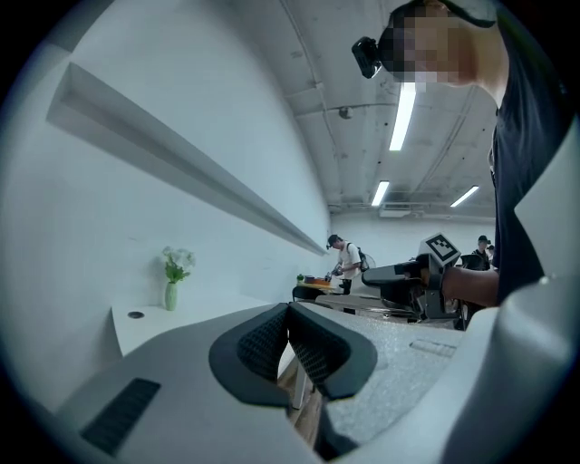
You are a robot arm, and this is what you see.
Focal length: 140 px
Prompt: Pixel 277,184 is how far from pixel 202,152 in feet?
Response: 2.5

Prompt: Pixel 326,234 is how far from pixel 194,293 in feet?
Response: 12.6

Prompt: Pixel 321,186 is how far from pixel 340,141 in feet?
Response: 4.2

Prompt: Need the farther of pixel 326,234 and pixel 169,263 from the camera.
Response: pixel 326,234

